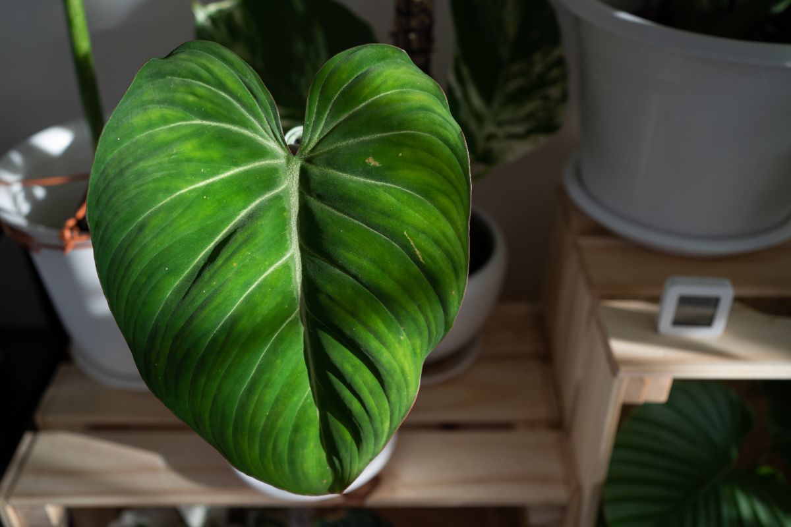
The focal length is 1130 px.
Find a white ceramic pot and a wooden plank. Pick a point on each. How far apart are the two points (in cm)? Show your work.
White ceramic pot: pixel (305, 499), depth ≈ 72.1 cm
Wooden plank: pixel (217, 485), depth ≈ 75.4 cm
Gap in the image plane ≈ 6.1 cm
Depth gap = 75.4 − 72.1 = 3.3 cm
Distance = √(gap in the image plane² + depth gap²) = √(6.1² + 3.3²) = 6.9 cm
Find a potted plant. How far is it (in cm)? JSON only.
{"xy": [283, 253], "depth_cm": 54.9}
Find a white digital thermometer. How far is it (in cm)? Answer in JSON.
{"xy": [695, 306], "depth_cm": 67.5}
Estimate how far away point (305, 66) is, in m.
0.729
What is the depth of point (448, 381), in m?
0.817
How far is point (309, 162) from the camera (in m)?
0.562
